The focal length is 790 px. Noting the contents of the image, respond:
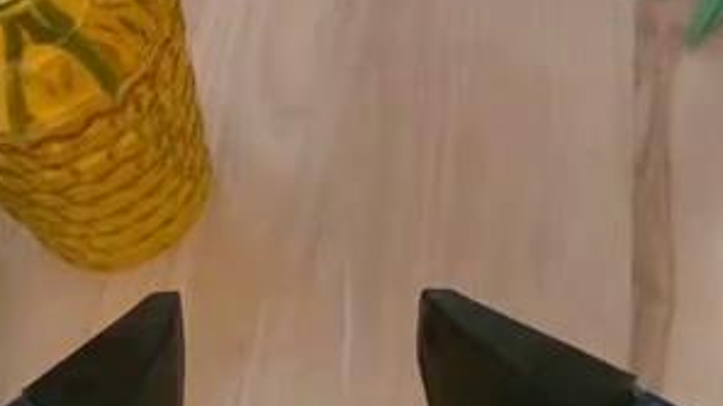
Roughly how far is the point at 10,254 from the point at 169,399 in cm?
16.2

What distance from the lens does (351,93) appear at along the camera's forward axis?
252 millimetres

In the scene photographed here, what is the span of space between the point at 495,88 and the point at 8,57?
148mm

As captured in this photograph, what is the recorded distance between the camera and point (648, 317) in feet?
0.694

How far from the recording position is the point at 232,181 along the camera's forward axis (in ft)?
0.779

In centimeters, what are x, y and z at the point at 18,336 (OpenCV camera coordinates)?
(-9.8, 3.9, 21.4)

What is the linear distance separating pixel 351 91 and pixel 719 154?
0.104m

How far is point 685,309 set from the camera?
0.212m

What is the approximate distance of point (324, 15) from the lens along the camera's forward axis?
0.886ft

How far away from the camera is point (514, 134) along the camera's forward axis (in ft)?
0.792

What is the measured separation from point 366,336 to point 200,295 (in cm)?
4.8

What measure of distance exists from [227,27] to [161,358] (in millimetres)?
203

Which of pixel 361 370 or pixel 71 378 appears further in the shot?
pixel 361 370

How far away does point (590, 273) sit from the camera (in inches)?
8.58

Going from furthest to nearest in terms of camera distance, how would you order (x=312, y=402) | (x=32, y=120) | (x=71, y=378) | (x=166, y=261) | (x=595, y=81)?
(x=595, y=81), (x=166, y=261), (x=312, y=402), (x=32, y=120), (x=71, y=378)

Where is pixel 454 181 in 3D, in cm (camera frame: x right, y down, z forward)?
(2.5, -0.6, 23.4)

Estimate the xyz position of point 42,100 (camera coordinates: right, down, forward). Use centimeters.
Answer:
(-6.8, -2.2, 16.0)

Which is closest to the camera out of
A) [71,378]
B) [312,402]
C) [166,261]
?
[71,378]

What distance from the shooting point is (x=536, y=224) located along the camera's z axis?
0.226 metres

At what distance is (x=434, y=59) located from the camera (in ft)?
0.845

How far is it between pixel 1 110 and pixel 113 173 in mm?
33

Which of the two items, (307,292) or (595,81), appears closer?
(307,292)

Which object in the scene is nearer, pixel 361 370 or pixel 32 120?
pixel 32 120
